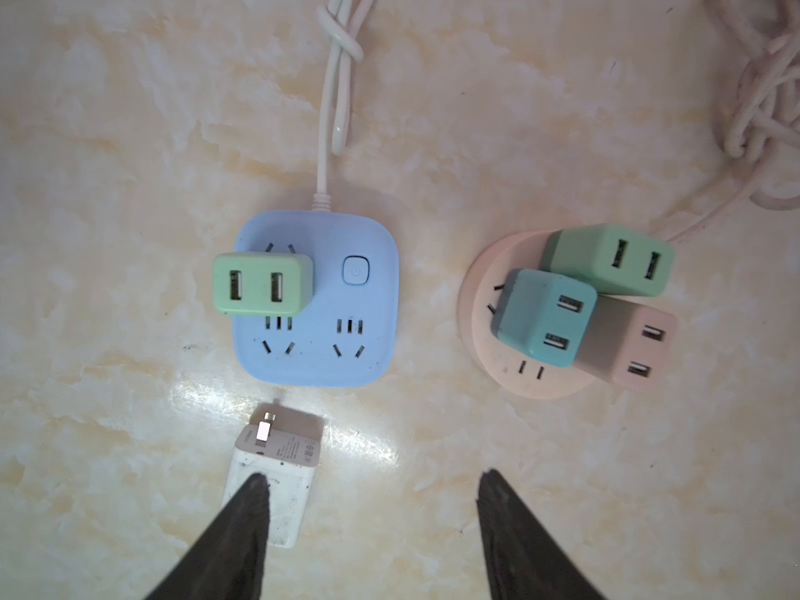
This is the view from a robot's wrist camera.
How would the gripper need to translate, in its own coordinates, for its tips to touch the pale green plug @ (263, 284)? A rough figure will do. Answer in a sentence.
In the tool frame, the pale green plug @ (263, 284) is offset from the fingertips by 5 centimeters to the left, 3 centimeters up and 8 centimeters forward.
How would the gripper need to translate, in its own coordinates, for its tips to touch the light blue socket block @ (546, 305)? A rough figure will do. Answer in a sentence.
In the tool frame, the light blue socket block @ (546, 305) is offset from the fingertips by 9 centimeters to the right, 1 centimeter up and 8 centimeters forward.
